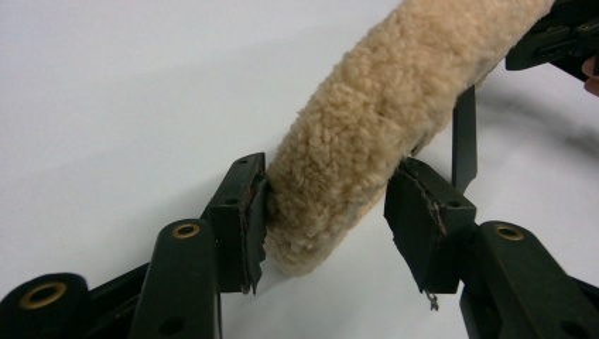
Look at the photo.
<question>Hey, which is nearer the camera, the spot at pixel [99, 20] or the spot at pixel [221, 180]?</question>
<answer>spot at pixel [221, 180]</answer>
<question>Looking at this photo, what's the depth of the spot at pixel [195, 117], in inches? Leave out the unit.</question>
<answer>8.3</answer>
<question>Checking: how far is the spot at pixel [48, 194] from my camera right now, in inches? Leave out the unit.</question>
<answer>5.9</answer>
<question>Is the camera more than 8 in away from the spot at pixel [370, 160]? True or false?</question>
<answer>false</answer>
